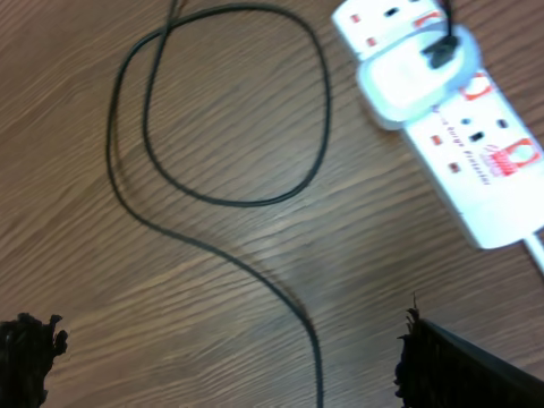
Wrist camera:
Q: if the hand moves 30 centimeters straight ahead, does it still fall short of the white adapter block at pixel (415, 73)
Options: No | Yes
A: No
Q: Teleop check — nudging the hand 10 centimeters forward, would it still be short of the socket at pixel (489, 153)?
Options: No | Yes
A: Yes
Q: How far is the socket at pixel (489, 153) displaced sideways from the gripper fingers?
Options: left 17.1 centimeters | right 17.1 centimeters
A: right 17.1 centimeters
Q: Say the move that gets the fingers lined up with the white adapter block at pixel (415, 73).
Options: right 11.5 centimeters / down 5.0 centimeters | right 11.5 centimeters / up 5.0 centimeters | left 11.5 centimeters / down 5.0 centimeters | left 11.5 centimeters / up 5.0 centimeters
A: right 11.5 centimeters / up 5.0 centimeters
